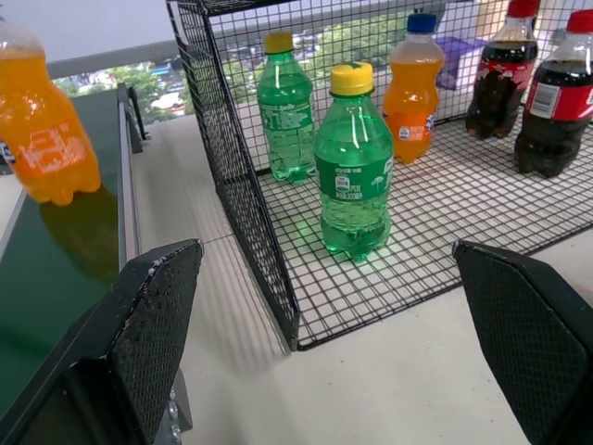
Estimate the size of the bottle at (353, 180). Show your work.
True span ~ 15.8 cm
Edges: (353, 62), (353, 260)
Apparent span = 260 - 62 = 198 px
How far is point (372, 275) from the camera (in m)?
0.307
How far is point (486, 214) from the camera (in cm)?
35.3
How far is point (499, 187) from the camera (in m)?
0.388
